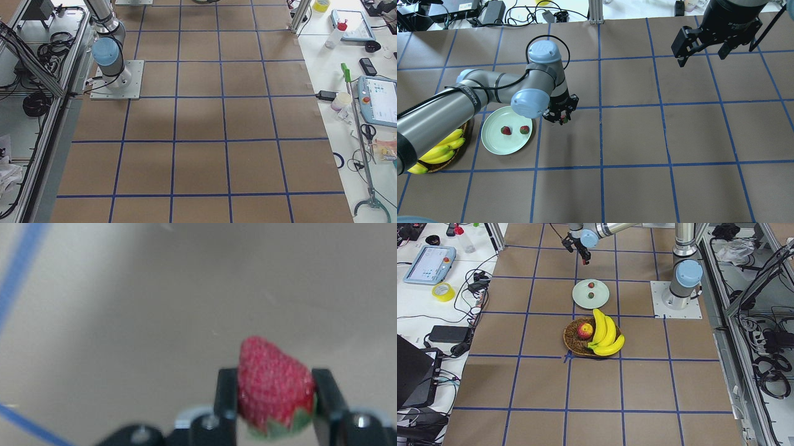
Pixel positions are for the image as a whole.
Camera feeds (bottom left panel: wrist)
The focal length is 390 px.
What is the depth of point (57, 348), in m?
0.228
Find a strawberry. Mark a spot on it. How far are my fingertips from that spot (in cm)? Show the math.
Where the fingertips would meet: at (275, 392), depth ≈ 15.9 cm
Strawberry: at (274, 383), depth ≈ 13.4 cm
Forward = object depth - fingertip depth = 13.4 - 15.9 = -2.5 cm
Right of the fingertips ≈ -0.2 cm
Down from the fingertips ≈ -0.9 cm
Distance = √(forward² + right² + down²) = √((-2.5)² + (-0.2)² + (-0.9)²) = 2.7 cm
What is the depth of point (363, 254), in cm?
18.4
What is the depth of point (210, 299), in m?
0.204
